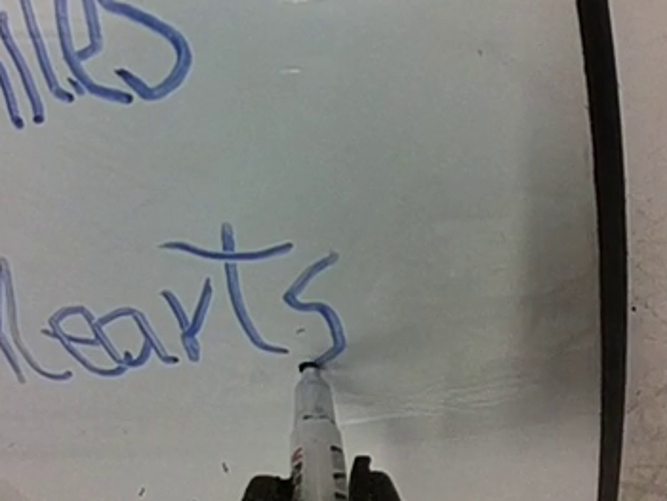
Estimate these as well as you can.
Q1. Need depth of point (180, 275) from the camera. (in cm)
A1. 15.0 cm

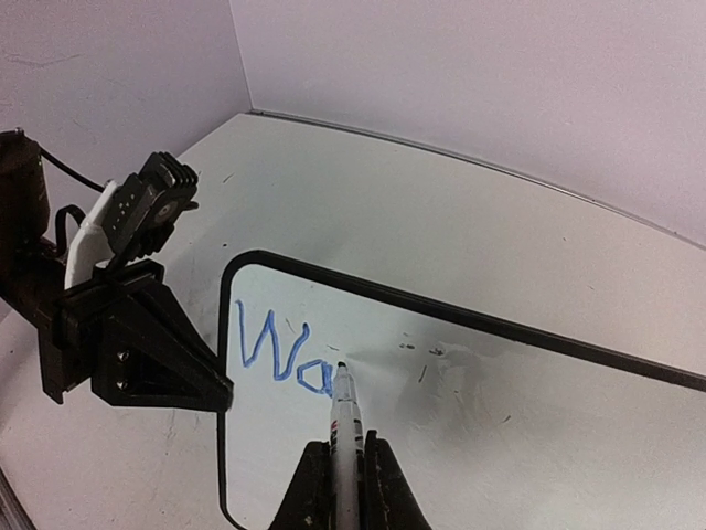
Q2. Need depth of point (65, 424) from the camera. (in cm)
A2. 30.7 cm

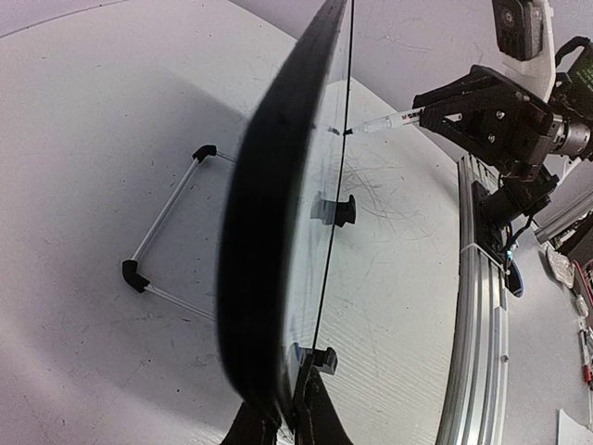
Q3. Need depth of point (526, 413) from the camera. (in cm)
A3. 29.7 cm

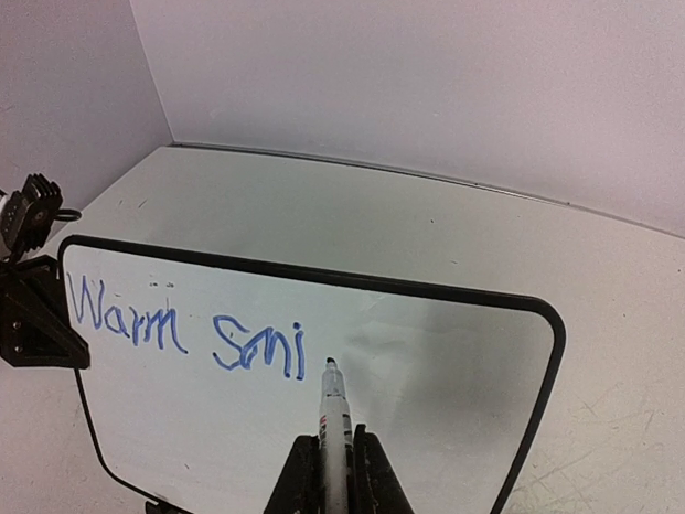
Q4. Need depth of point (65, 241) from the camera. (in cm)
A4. 20.5 cm

